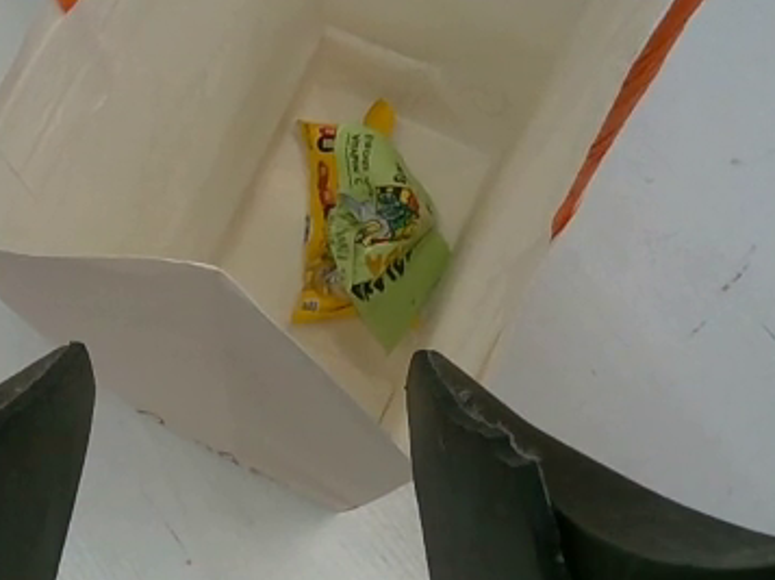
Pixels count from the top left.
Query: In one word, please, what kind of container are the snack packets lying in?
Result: Box
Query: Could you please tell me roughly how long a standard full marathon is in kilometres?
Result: A standard marathon is about 42.2 kilometres long.
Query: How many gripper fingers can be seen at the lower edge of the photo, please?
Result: There are two gripper fingers in view.
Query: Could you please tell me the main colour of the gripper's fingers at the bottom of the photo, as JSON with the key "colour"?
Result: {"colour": "black"}
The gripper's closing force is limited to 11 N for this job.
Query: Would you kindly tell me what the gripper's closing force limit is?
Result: The closing force is limited to 11 N.
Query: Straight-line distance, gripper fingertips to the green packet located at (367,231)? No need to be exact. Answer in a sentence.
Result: Measured at the fingertips, my distance to the green packet located at (367,231) is 259 mm.
